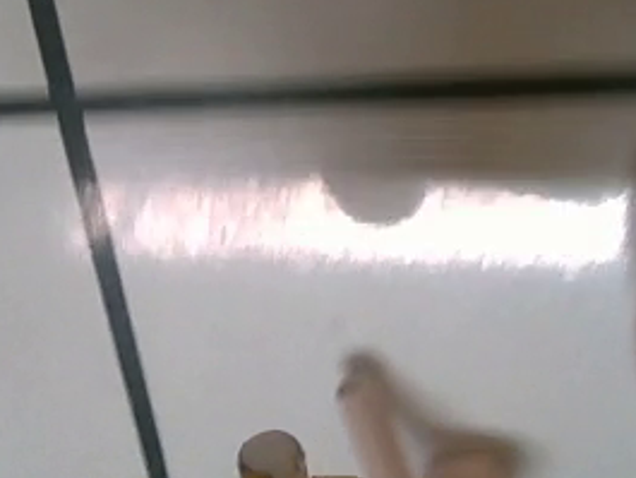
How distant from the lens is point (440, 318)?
130 millimetres

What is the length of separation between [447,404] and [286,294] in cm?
2.7

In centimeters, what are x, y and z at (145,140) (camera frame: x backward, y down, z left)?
(-12.6, -1.3, 2.3)

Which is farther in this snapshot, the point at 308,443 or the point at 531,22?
the point at 308,443

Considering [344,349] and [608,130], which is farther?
[344,349]

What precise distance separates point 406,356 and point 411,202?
0.02 m

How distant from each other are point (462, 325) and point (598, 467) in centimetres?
2.9

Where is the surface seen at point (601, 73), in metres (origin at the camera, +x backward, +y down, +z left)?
(-0.109, -0.018, -0.031)

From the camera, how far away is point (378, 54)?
0.370 feet

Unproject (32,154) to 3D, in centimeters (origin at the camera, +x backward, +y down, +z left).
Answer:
(-13.1, -1.2, 4.1)

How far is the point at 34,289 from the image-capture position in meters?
0.14

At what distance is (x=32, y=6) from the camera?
0.12 meters

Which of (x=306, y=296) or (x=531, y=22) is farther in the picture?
(x=306, y=296)

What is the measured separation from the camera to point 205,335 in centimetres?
14.1

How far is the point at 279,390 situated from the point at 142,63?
5.3 cm

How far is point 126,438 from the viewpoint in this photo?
0.511 ft

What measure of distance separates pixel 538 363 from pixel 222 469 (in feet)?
0.18

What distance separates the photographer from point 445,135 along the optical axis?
0.12 meters

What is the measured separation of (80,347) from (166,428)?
19mm

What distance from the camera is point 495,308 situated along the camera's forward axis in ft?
0.42

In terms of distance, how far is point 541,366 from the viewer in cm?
13.1
